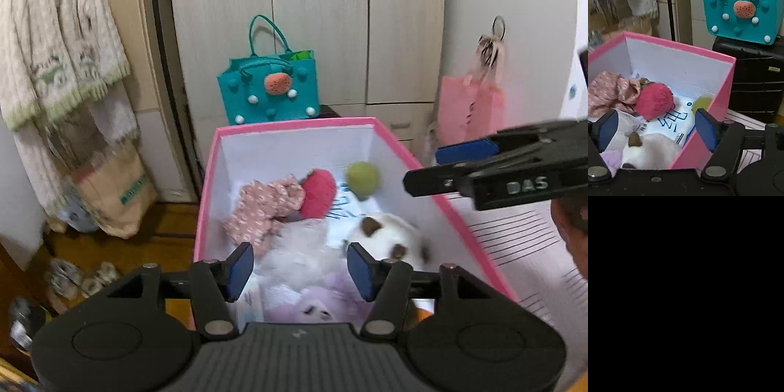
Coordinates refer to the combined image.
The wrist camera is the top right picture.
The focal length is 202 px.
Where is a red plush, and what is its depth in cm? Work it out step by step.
Position in the image: (655, 101)
Endpoints: (636, 112), (670, 90)
Size in pixels = √((670 - 636)² + (112 - 90)²) = 40 px
Actual size ≈ 5.8 cm
Depth = focal length · actual size / size in pixels = 202 · 5.8 / 40 = 29.3 cm
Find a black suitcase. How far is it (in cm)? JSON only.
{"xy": [755, 78], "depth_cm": 74.5}
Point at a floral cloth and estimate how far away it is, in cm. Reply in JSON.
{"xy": [610, 92], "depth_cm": 28.8}
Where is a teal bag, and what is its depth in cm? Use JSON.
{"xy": [743, 15], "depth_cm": 66.0}
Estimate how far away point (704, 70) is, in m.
0.288
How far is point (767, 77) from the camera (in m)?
0.716
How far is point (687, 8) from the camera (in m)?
1.175
